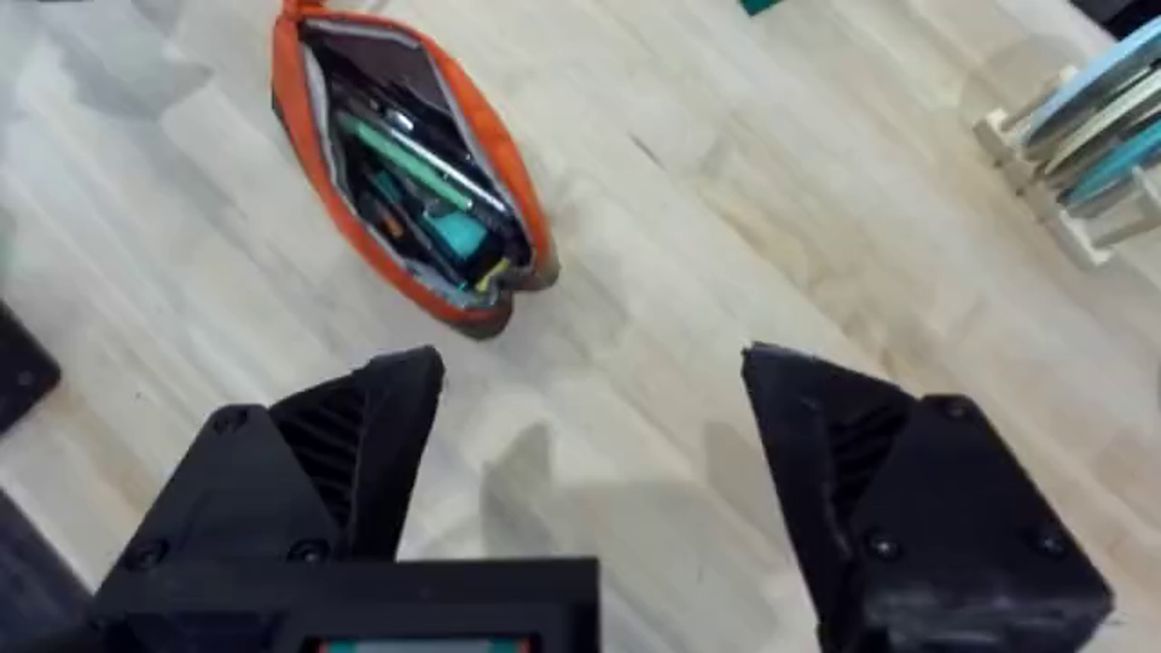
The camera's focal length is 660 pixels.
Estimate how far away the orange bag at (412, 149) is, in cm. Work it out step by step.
Actual size: about 11.4 cm
Edges: (329, 213), (482, 96)
Size in pixels = sqrt((482 - 329)^2 + (213 - 96)^2) = 193 px
Depth = focal length * actual size / size in pixels = 660 * 11.4 / 193 = 39.0 cm
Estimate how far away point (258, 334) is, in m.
0.436
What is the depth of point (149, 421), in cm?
42.4
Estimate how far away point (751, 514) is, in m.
0.425
